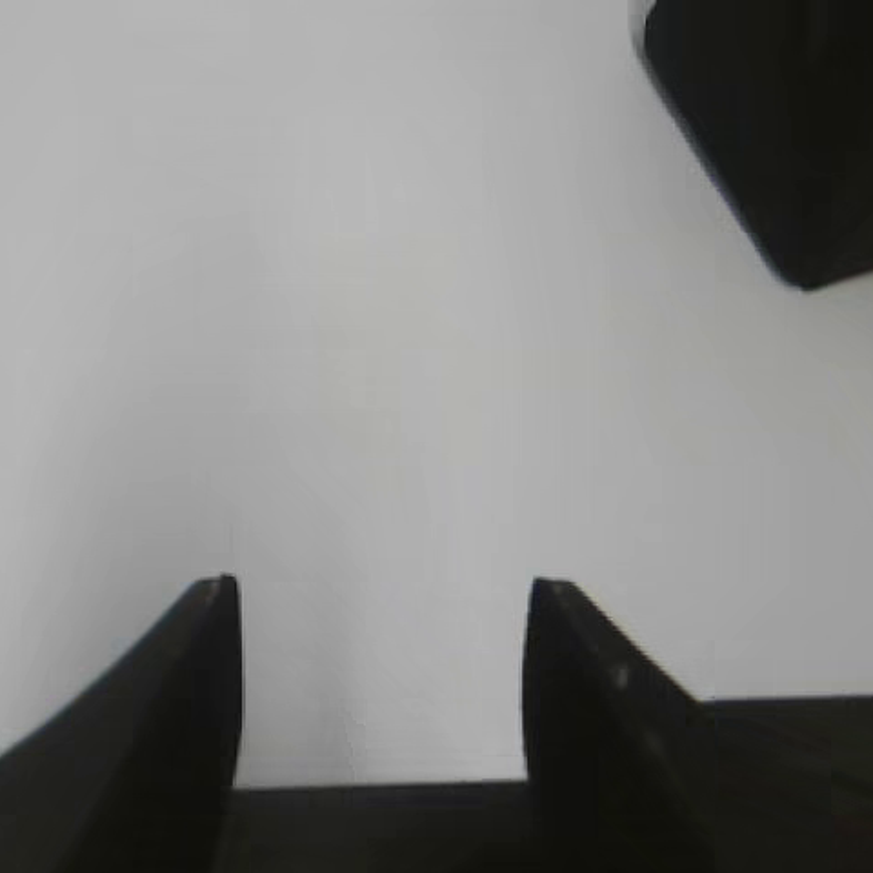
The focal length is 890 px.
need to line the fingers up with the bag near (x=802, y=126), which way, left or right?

right

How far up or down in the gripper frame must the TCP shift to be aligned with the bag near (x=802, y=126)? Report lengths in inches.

2.0 inches up

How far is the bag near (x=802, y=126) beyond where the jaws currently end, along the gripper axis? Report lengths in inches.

10.4 inches

